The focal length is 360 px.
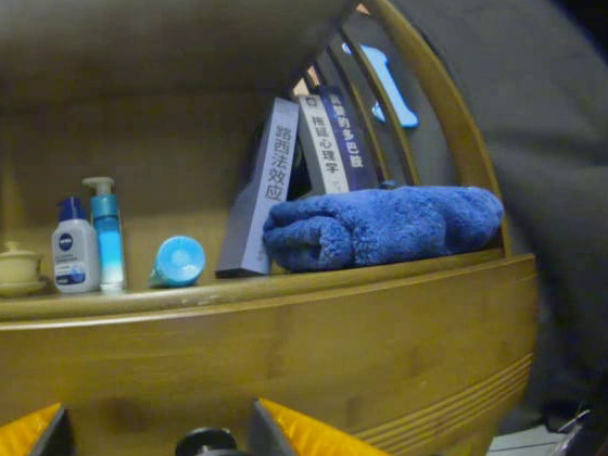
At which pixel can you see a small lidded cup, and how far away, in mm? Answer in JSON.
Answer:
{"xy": [13, 267], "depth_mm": 325}

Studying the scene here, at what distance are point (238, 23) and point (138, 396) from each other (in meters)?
0.49

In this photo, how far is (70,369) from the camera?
0.12 meters

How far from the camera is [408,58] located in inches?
12.86

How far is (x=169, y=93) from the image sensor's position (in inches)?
21.55

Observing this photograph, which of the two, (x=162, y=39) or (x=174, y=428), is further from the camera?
(x=162, y=39)

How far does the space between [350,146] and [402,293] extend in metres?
0.30

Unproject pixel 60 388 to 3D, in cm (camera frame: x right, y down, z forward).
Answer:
(-10.2, 8.1, 11.3)

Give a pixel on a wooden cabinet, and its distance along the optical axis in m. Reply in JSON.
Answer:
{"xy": [162, 380], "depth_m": 0.135}

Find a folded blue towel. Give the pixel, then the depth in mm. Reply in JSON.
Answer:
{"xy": [379, 226], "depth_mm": 232}

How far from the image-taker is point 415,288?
0.20m

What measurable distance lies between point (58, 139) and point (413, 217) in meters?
0.53

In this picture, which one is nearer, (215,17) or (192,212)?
(215,17)

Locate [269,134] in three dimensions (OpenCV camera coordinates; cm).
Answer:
(-3.5, -13.3, 43.2)

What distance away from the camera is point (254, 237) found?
387 millimetres

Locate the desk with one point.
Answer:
(151, 303)

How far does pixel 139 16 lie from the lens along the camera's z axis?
0.34m

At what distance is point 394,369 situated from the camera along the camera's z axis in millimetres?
189

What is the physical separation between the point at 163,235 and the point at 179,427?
41.5cm

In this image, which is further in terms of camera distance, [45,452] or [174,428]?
[174,428]

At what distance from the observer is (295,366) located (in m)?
0.16
